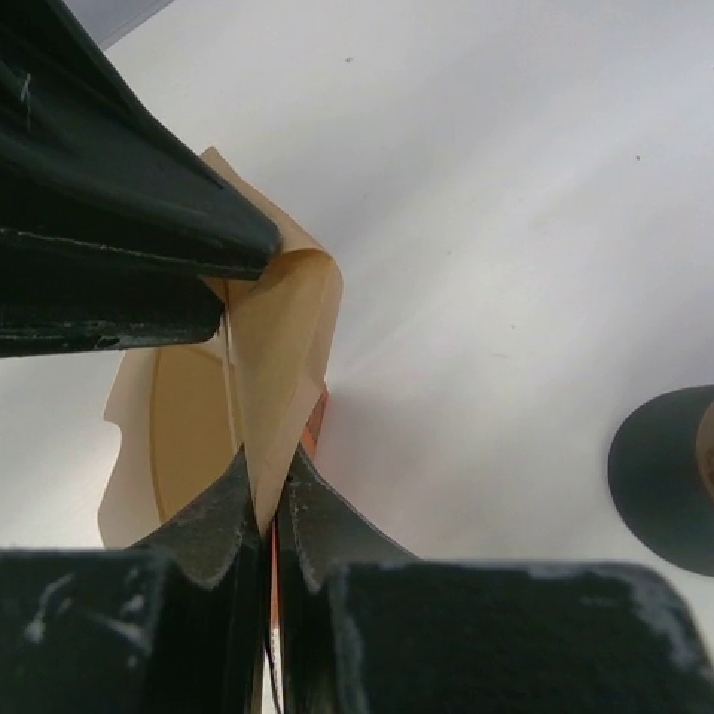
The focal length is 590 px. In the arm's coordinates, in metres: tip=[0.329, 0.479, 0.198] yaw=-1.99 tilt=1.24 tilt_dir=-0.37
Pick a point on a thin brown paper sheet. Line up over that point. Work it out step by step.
Thin brown paper sheet: at (280, 316)
Where the gripper would land: (273, 441)
Error right in the image ~ 0.010 m
Error up in the image ~ 0.010 m
Image right, in the arm's axes = (cos(yaw), sin(yaw)) = (cos(-1.99), sin(-1.99)) = (-0.407, -0.913)
Image up, in the arm's axes = (-sin(yaw), cos(yaw)) = (0.913, -0.407)
Move = error right * image right + error up * image up = 0.010 * (-0.407, -0.913) + 0.010 * (0.913, -0.407) = (0.005, -0.013) m
Goal = tip + move = (0.329, 0.479) + (0.005, -0.013) = (0.334, 0.466) m
Distance to move = sqrt(0.005**2 + (-0.013)**2) = 0.014 m
Lined up already (within 0.02 m)? 0.014 < 0.02, so yes
